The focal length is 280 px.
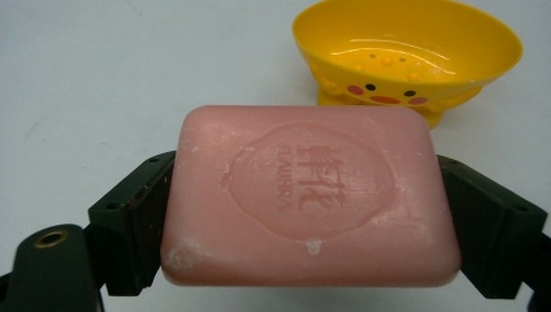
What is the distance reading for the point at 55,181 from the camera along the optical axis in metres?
0.207

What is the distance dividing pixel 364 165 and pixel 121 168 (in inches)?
7.45

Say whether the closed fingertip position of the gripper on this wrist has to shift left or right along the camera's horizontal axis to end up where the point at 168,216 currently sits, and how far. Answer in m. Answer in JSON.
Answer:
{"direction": "left", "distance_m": 0.036}

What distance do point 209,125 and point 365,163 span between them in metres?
0.045

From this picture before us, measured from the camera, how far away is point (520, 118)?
19.3 cm

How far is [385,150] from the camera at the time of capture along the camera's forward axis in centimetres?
7.9

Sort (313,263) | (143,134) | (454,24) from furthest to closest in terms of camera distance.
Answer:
(143,134) > (454,24) > (313,263)

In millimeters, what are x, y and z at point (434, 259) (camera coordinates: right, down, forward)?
(38, 25, 67)

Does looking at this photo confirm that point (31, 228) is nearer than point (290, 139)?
No

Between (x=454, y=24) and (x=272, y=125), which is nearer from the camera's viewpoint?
(x=272, y=125)

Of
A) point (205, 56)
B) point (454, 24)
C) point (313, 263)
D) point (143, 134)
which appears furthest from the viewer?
point (205, 56)

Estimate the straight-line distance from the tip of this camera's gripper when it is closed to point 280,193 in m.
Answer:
0.040

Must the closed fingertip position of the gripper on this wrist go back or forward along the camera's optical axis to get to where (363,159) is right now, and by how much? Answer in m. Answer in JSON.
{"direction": "back", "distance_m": 0.035}

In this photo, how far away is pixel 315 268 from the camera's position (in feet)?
0.216

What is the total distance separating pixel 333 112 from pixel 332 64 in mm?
83

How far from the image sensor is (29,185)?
0.208 metres

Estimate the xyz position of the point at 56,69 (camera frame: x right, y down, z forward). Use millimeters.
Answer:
(-206, -81, 264)

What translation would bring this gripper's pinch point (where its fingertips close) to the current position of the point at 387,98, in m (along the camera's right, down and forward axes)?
(0.056, -0.039, 0.049)

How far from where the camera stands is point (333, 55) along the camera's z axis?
0.199m

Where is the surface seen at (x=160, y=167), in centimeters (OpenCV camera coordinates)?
(-3.3, 0.3, 8.2)

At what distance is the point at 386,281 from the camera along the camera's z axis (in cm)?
6.7

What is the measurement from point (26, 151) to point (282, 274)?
256 mm

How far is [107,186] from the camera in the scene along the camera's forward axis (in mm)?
201

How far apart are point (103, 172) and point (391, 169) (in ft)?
0.673

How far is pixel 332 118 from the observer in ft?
0.272

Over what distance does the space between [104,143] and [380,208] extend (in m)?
0.218

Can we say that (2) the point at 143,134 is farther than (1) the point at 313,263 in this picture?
Yes
